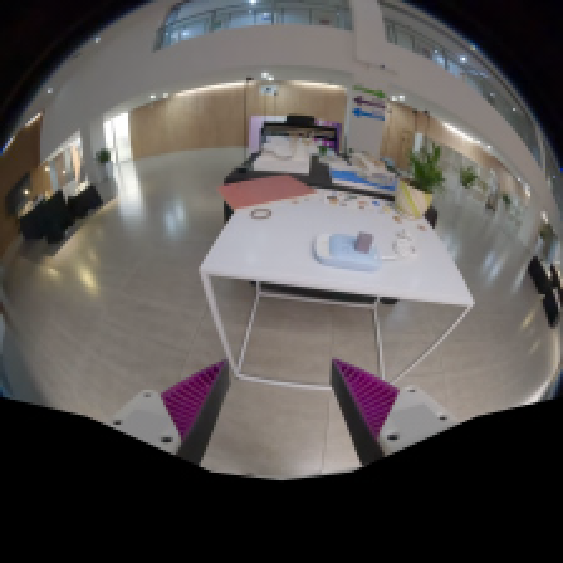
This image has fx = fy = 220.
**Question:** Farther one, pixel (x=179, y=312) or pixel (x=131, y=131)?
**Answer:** pixel (x=131, y=131)

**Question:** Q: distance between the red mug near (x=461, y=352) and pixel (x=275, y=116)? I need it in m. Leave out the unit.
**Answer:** not in the image

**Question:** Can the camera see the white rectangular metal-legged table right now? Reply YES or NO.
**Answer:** YES

